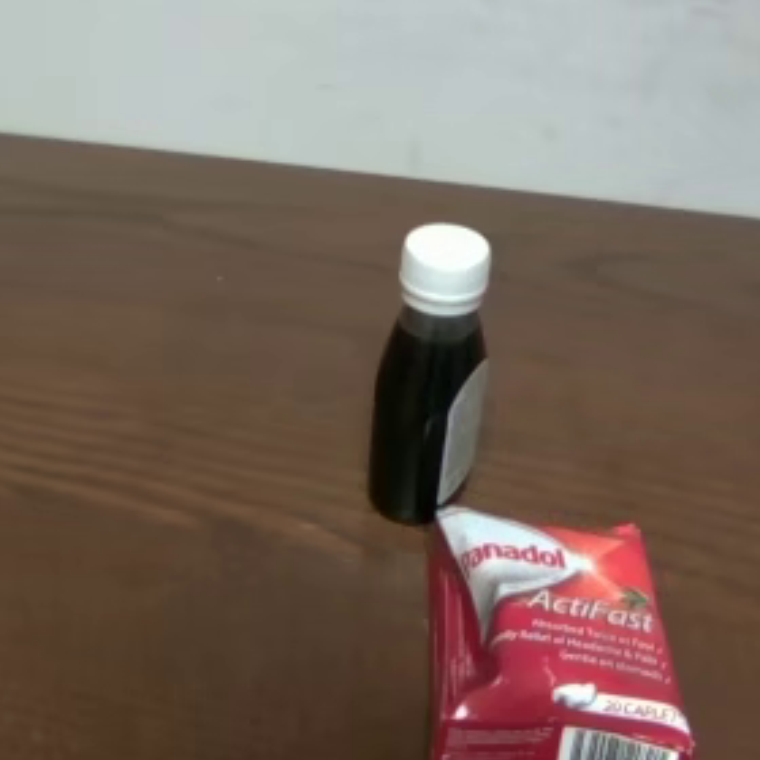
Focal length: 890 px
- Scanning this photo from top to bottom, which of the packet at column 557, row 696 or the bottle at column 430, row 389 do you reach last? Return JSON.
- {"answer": "the packet"}
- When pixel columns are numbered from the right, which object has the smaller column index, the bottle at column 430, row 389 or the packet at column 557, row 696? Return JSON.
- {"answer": "the packet"}
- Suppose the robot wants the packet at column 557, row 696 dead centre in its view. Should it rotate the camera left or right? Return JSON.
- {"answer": "right"}
